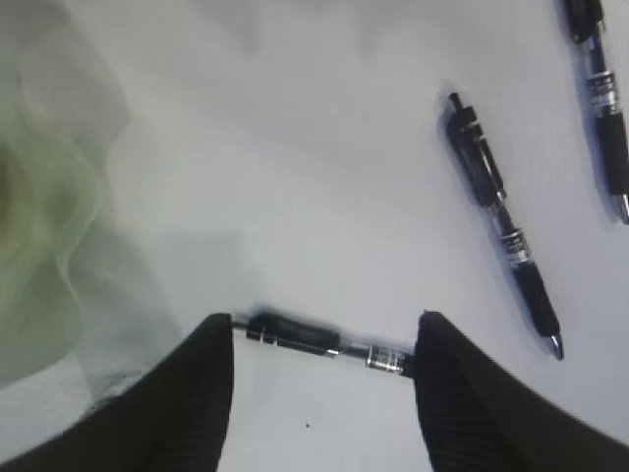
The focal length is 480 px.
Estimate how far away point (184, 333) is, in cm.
27.3
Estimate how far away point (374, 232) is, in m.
0.254
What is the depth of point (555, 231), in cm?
24.6
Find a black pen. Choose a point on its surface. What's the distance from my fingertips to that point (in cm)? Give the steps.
Where the fingertips would meet: pixel (324, 347), depth ~ 12.0 cm
Black pen: pixel (267, 326), depth ~ 26.1 cm
Forward = object depth - fingertip depth = 26.1 - 12.0 = 14.1 cm
Right of the fingertips ~ -2.8 cm
Down from the fingertips ~ 2.6 cm
Total distance = sqrt(forward**2 + right**2 + down**2) = sqrt(14.1**2 + (-2.8)**2 + 2.6**2) = 14.6 cm
